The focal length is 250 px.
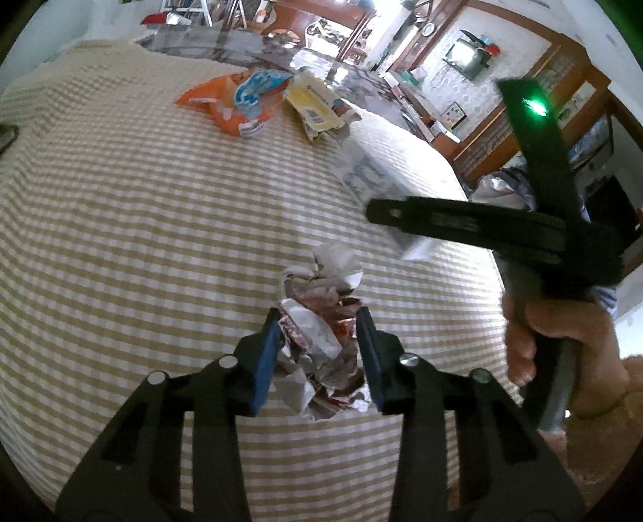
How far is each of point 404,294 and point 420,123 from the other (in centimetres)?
287.0

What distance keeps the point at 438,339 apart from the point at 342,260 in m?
0.131

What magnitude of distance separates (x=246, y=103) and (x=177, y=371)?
200 mm

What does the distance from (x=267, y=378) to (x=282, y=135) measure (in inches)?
8.95

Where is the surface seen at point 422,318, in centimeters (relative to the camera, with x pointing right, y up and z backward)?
(8.7, -5.7, -19.3)

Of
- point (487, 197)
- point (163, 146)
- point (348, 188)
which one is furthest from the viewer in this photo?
point (487, 197)

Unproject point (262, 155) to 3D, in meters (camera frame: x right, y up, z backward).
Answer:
(-0.052, 0.086, -0.206)

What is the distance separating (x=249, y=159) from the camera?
7.78 inches

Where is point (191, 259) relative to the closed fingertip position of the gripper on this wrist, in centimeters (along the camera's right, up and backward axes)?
(-7.8, 3.0, -0.6)

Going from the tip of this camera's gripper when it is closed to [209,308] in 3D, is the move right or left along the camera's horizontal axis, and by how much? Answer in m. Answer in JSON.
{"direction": "left", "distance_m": 0.062}

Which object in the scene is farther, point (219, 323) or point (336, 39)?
point (336, 39)

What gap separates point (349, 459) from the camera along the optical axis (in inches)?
4.38

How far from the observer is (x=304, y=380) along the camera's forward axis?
10.4cm

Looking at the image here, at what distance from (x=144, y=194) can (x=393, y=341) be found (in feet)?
0.583

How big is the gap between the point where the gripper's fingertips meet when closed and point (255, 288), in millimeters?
44

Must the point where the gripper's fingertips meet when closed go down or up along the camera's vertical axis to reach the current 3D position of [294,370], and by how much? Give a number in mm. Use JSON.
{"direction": "down", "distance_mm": 21}

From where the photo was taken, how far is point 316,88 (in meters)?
0.242

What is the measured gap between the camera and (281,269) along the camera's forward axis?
16.1 centimetres

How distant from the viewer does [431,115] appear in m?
2.333

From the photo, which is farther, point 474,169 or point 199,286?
point 474,169

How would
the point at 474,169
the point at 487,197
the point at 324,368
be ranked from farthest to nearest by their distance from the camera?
the point at 474,169 → the point at 487,197 → the point at 324,368

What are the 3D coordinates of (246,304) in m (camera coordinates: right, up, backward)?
(-0.043, -0.031, -0.139)

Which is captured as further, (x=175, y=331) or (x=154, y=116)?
(x=154, y=116)

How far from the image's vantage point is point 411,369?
0.072m

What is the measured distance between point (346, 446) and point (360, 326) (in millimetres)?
87

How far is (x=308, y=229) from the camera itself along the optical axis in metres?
0.186

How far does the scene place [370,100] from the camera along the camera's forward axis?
0.429m
